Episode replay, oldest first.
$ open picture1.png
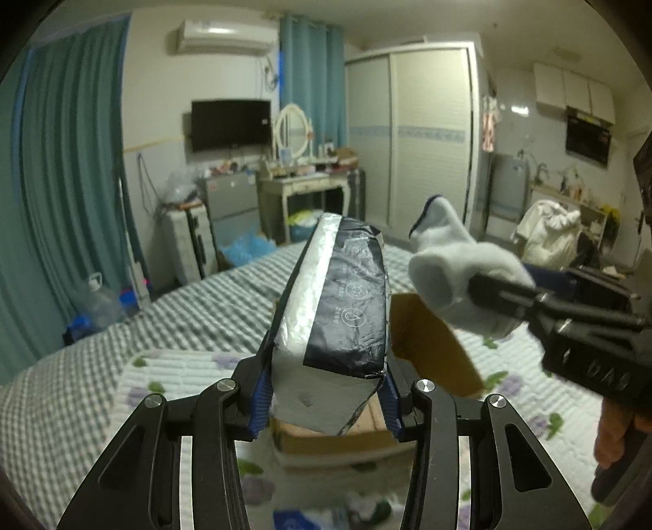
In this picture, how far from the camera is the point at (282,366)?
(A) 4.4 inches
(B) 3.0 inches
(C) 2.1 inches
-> (B) 3.0 inches
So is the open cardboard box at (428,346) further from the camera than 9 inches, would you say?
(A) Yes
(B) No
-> (A) Yes
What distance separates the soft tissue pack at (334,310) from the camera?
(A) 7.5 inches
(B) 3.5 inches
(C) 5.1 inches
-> (B) 3.5 inches
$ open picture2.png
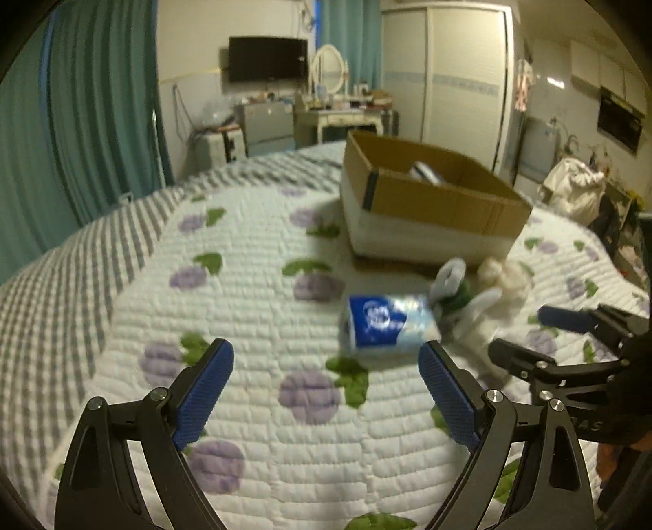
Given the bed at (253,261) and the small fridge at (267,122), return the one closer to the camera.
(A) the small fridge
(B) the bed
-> (B) the bed
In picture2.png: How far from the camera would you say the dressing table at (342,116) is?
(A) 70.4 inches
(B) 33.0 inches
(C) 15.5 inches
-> (A) 70.4 inches
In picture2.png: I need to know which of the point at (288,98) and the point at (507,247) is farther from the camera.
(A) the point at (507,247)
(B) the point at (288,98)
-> (B) the point at (288,98)
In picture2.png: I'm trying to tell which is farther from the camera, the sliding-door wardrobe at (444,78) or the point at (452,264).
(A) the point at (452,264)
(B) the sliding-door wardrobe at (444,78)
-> (B) the sliding-door wardrobe at (444,78)
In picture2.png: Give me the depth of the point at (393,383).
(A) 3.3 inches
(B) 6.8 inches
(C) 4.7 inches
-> (B) 6.8 inches
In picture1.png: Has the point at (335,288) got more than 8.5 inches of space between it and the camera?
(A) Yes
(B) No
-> (B) No
